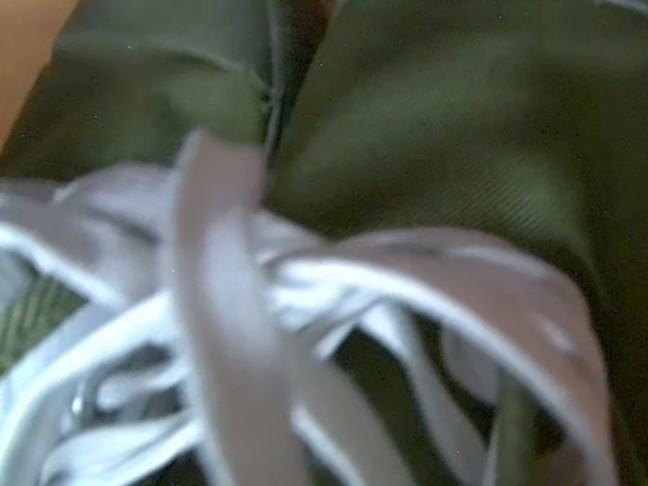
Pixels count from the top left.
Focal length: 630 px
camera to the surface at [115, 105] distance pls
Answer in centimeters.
18.4 centimeters

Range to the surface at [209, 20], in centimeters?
18.0 centimeters

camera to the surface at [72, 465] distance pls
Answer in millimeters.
108 millimeters

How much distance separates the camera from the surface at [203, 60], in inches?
7.0 inches

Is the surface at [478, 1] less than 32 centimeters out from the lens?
yes

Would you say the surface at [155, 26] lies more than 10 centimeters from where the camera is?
yes

